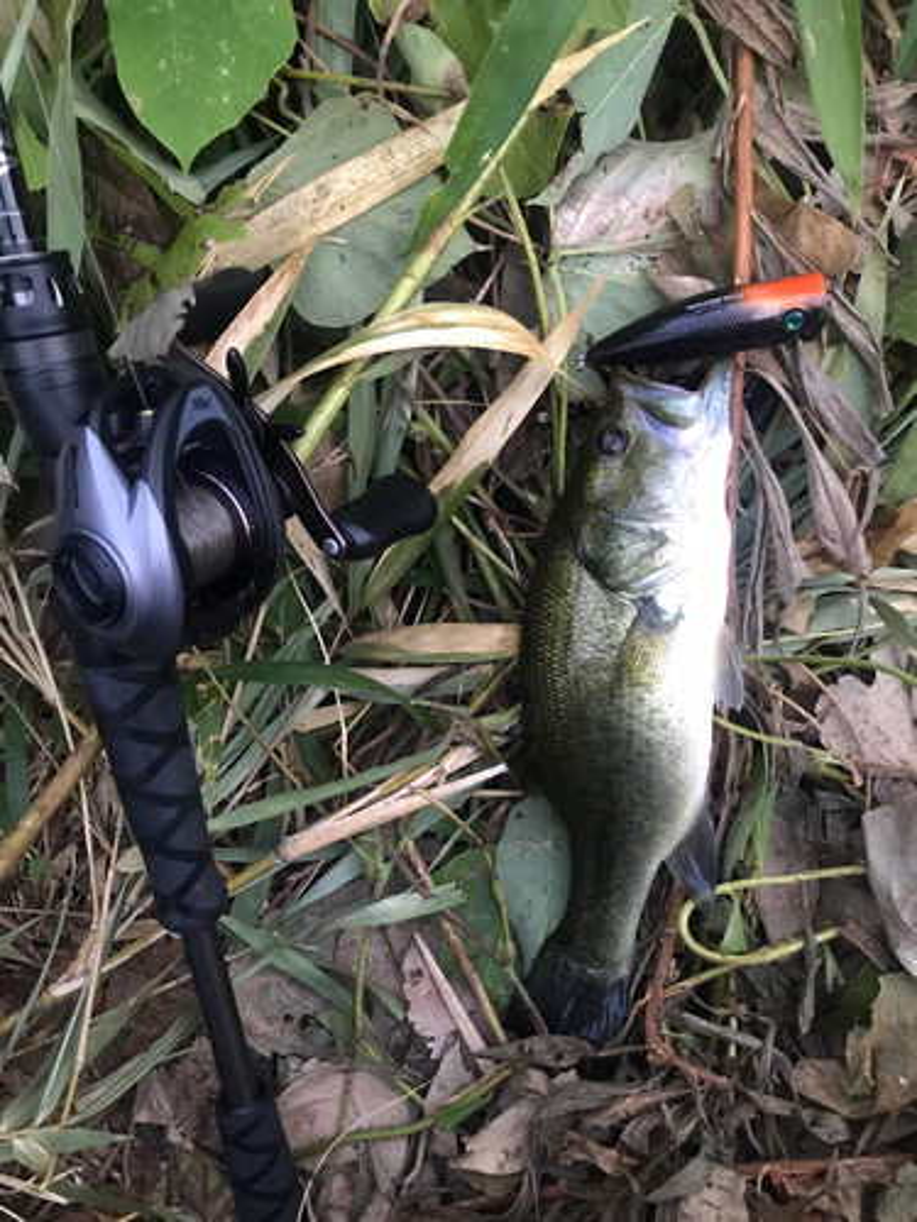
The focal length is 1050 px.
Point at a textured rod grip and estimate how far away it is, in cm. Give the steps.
Position in the image: (157, 783)
Opposite edges: (118, 656), (199, 927)
Size in pixels = sqrt((199 - 118)^2 + (927 - 656)^2) = 283 px
True size ≈ 8.1 cm
Distance = focal length * true size / size in pixels = 1050 * 8.1 / 283 = 30.1 cm
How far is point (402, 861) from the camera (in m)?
0.375
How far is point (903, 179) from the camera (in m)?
0.351
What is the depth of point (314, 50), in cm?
34.2
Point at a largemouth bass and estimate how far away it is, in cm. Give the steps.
Position in the image: (629, 680)
Opposite edges: (590, 1037), (663, 387)
Size in pixels = sqrt((663 - 590)^2 + (1037 - 387)^2) = 654 px
True size ≈ 21.4 cm
Distance = focal length * true size / size in pixels = 1050 * 21.4 / 654 = 34.4 cm
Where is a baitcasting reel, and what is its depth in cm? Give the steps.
Position in the image: (194, 507)
Opposite edges: (57, 531), (419, 482)
Size in pixels = sqrt((419 - 57)^2 + (531 - 482)^2) = 365 px
True size ≈ 9.0 cm
Distance = focal length * true size / size in pixels = 1050 * 9.0 / 365 = 25.9 cm
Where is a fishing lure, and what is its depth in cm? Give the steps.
Position in the image: (717, 323)
Opposite edges: (583, 358), (825, 296)
Size in pixels = sqrt((825 - 583)^2 + (358 - 296)^2) = 250 px
True size ≈ 7.6 cm
Distance = focal length * true size / size in pixels = 1050 * 7.6 / 250 = 31.9 cm
